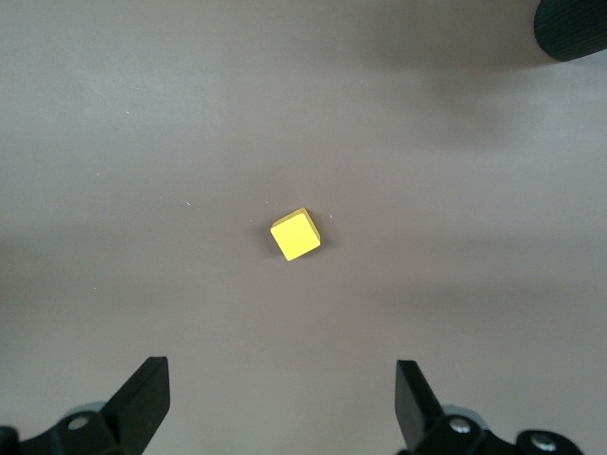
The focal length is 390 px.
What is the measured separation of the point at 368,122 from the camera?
0.52 metres

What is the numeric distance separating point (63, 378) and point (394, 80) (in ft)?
2.19

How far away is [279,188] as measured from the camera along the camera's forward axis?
0.54 meters

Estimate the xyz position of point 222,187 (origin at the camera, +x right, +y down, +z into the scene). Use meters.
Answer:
(-0.112, -0.056, 0.540)

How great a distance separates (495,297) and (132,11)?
24.88 inches

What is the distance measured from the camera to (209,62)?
507 mm

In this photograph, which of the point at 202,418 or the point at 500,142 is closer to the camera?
the point at 500,142

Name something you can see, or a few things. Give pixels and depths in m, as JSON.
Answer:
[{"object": "block", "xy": [294, 234], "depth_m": 0.498}]

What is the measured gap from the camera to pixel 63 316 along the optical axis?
0.59 meters

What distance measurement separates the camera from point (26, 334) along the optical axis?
59.8 cm

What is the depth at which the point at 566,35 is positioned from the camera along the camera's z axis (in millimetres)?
433

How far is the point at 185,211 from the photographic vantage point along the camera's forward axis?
0.55 meters

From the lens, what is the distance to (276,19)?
0.49 metres

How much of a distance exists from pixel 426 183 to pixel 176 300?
1.309ft

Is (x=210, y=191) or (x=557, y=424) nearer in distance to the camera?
(x=210, y=191)

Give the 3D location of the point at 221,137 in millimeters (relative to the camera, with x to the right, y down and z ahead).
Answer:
(-111, -122, 526)

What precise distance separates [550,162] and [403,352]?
1.118ft
